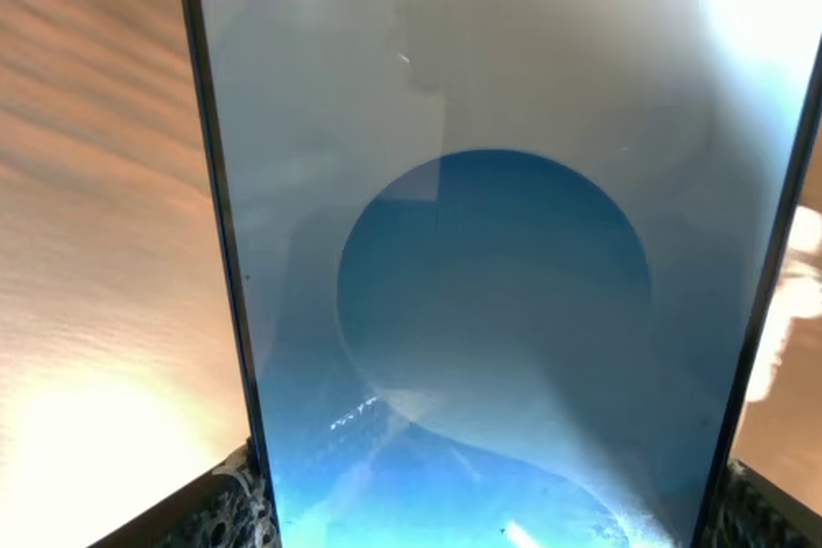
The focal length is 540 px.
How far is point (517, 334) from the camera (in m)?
0.081
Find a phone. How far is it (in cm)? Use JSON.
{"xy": [508, 167], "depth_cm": 7.2}
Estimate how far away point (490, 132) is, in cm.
7.1
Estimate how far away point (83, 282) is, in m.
0.225
